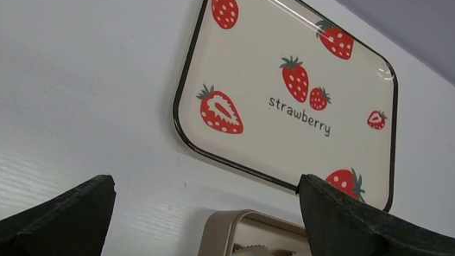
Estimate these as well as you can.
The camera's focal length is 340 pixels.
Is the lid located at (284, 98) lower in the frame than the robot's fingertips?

no

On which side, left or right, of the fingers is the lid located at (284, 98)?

right

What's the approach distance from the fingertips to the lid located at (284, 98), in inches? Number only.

9.4

